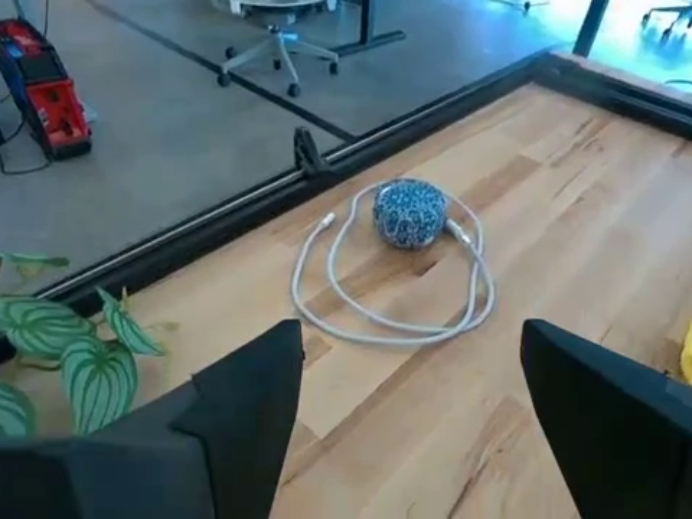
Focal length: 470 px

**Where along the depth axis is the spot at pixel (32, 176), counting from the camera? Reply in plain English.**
About 207.1 cm.

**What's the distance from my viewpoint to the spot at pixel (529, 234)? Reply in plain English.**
Approximately 44.1 cm.

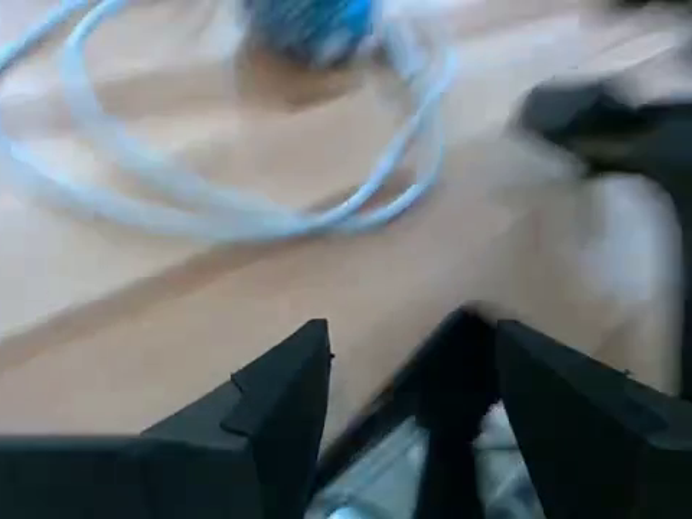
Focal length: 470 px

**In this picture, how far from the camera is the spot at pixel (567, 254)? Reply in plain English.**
It's roughly 15.7 cm from the lens.

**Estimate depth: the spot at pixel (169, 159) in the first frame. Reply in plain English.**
Around 220.0 cm.

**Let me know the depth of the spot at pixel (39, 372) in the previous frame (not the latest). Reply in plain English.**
That's 31.7 cm.

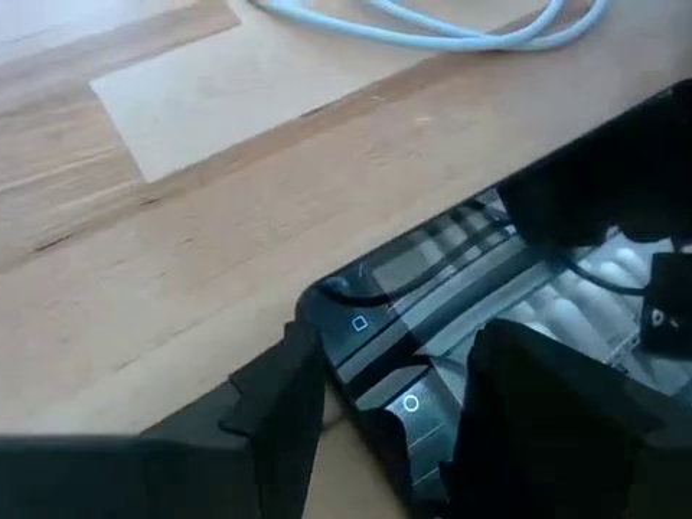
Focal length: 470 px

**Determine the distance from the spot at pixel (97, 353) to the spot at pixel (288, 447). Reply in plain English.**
approx 6.5 cm

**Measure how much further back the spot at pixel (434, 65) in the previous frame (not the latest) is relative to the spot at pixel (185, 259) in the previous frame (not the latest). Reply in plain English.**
Approximately 7.8 cm.

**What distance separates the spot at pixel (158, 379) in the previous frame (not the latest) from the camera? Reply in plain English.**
About 11.4 cm.

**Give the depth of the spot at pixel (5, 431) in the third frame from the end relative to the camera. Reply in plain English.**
The camera is 22.5 cm from the spot at pixel (5, 431) in the third frame from the end.

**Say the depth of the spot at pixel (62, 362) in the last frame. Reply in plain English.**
It's roughly 11.3 cm from the lens.

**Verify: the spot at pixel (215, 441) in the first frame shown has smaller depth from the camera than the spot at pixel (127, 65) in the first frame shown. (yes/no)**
Yes

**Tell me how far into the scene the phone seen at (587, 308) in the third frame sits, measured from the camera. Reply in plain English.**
The depth is 12.2 cm.

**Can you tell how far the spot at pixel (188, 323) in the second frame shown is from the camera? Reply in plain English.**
Roughly 12.4 cm.

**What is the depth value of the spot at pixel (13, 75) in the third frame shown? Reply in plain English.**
Roughly 14.7 cm from the viewpoint.

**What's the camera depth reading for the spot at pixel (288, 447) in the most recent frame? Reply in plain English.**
I'd estimate 7.3 cm.

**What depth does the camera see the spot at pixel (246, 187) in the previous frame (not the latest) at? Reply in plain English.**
The spot at pixel (246, 187) in the previous frame (not the latest) sits about 15.4 cm away.

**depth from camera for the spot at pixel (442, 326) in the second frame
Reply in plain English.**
13.4 cm or so.

